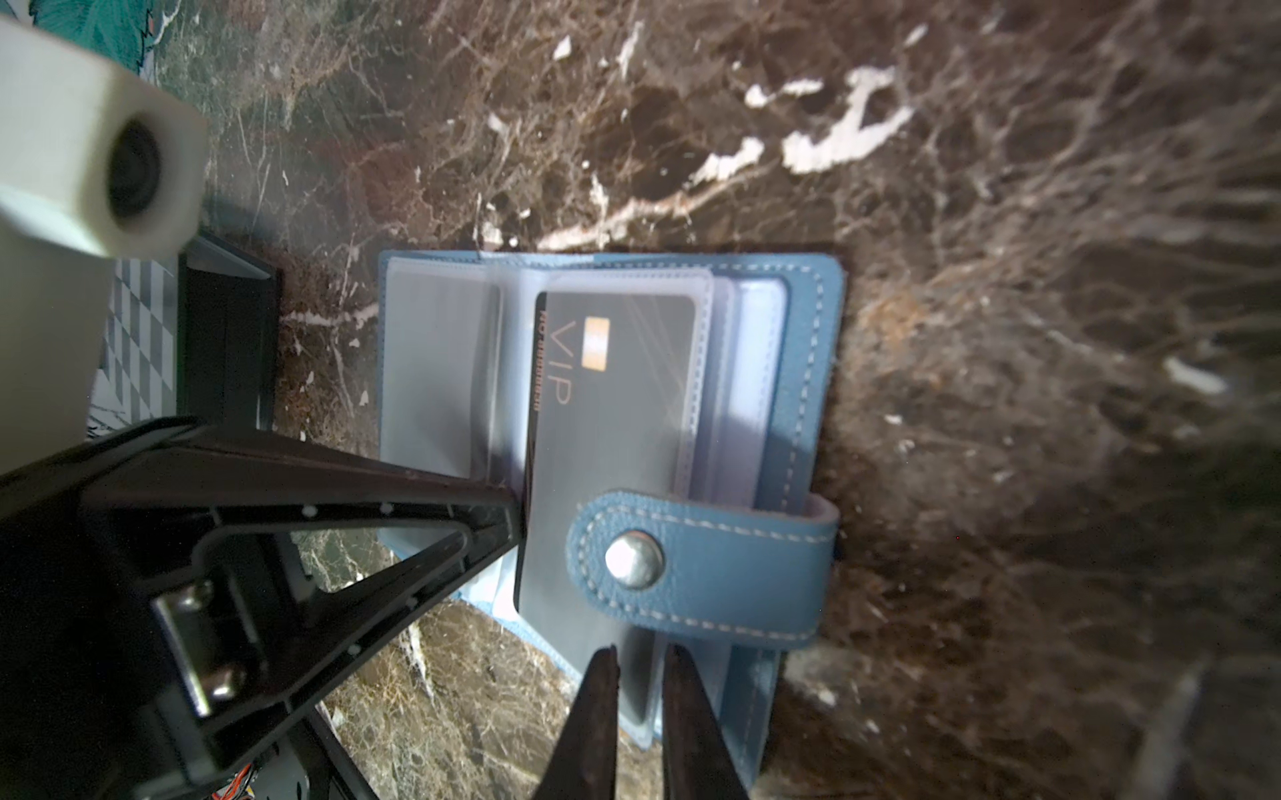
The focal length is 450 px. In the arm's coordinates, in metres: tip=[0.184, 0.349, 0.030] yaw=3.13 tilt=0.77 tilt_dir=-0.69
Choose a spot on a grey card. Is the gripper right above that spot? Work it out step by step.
Grey card: pixel (611, 343)
Going straight down, the gripper lands at: (641, 663)
Error right in the image ≈ -0.007 m
Error up in the image ≈ 0.065 m
Image right, in the arm's axes = (cos(yaw), sin(yaw)) = (cos(3.13), sin(3.13)) = (-1.000, 0.012)
Image up, in the arm's axes = (-sin(yaw), cos(yaw)) = (-0.012, -1.000)
Move = error right * image right + error up * image up = -0.007 * (-1.000, 0.012) + 0.065 * (-0.012, -1.000) = (0.006, -0.065) m
New position = tip + move = (0.184, 0.349) + (0.006, -0.065) = (0.190, 0.284) m
Distance to move = sqrt(0.006^2 + (-0.065)^2) = 0.065 m
Lined up (within 0.02 m)? 0.065 >= 0.02, so no
